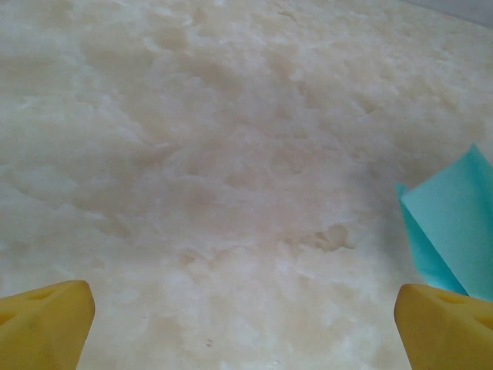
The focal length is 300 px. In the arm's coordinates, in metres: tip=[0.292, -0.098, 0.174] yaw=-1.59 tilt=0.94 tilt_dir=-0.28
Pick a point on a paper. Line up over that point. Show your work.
Paper: pixel (447, 212)
Spot straight below the gripper: (171, 316)
Gap right in the image ≈ 0.199 m
Gap up in the image ≈ 0.078 m
Image right, in the arm's axes = (cos(yaw), sin(yaw)) = (cos(-1.59), sin(-1.59)) = (-0.019, -1.000)
Image up, in the arm's axes = (-sin(yaw), cos(yaw)) = (1.000, -0.019)
Move = gap right × image right + gap up × image up = 0.199 × (-0.019, -1.000) + 0.078 × (1.000, -0.019) = (0.074, -0.200) m
New position = tip + move = (0.292, -0.098) + (0.074, -0.200) = (0.366, -0.298) m
Length of the move = √(0.074² + (-0.200)²) = 0.213 m
Lined up before moving (within 0.02 m)? 0.213 ≥ 0.02, so no
